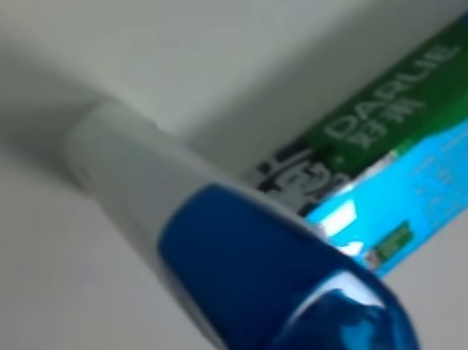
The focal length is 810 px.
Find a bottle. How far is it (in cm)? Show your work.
Position in the image: (229, 248)
Edge pixels: (190, 318), (291, 215)
Size in pixels = sqrt((291 - 190)**2 + (318 - 215)**2) = 144 px
Real size ~ 3.4 cm
Distance = focal length * real size / size in pixels = 810 * 3.4 / 144 = 19.1 cm
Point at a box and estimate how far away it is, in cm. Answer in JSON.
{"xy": [459, 102], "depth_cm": 30.6}
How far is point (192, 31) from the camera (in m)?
0.310
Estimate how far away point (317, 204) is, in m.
0.288
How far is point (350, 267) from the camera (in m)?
0.168
